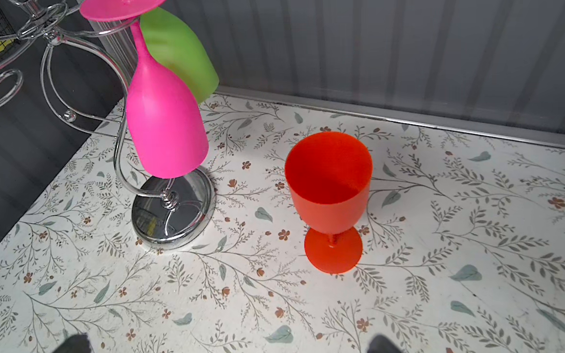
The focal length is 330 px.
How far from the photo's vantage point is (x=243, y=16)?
0.568 meters

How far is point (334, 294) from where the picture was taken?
0.425m

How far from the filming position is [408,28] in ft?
1.608

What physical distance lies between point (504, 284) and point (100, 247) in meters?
0.556

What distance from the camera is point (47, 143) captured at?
2.067 feet

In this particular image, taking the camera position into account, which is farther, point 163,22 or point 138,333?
point 138,333

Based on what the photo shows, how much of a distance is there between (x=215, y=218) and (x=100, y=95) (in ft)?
1.540

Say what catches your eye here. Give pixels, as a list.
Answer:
- red glass [329, 185]
- green wine glass [177, 50]
- pink wine glass [165, 125]
- chrome wine glass rack [172, 215]

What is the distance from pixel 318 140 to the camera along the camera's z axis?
1.167 feet

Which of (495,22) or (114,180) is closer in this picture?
(495,22)

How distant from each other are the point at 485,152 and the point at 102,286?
590 mm

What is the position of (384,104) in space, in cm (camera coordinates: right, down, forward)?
(17.2, -11.9, 60.9)

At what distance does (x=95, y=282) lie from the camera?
18.63 inches

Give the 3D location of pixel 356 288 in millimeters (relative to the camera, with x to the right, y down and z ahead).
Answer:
(87, 129, 426)

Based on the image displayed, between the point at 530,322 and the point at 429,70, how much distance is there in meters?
0.323

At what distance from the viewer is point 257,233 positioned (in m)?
0.486

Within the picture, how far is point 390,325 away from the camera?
0.400 metres

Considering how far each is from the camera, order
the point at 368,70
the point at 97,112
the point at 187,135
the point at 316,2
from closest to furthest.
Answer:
the point at 187,135 → the point at 316,2 → the point at 368,70 → the point at 97,112
